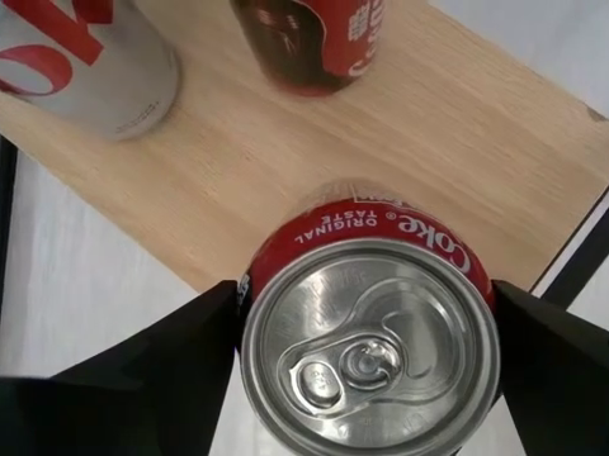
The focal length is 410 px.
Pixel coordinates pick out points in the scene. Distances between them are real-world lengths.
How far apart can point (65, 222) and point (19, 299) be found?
86mm

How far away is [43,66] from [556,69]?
1.231 ft

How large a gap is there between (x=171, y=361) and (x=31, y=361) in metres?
0.40

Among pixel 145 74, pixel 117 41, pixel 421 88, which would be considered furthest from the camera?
pixel 421 88

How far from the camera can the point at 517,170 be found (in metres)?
0.20

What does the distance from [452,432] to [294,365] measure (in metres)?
0.04

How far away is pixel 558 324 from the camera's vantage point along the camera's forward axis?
7.6 centimetres

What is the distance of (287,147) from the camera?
0.21 meters

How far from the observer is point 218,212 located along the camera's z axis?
21.5cm

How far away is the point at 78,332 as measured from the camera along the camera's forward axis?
376 millimetres

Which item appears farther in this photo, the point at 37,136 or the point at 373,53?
the point at 37,136

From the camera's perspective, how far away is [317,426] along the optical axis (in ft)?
0.28

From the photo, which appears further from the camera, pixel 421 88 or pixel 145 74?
pixel 421 88

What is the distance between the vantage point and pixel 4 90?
0.15 metres

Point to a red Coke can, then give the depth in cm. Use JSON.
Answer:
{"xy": [367, 348], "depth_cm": 8.5}

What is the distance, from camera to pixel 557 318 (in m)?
0.08

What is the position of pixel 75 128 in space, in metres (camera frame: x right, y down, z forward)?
(-0.127, -0.055, 0.227)

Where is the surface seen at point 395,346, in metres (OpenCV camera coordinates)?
(0.019, 0.025, 0.084)
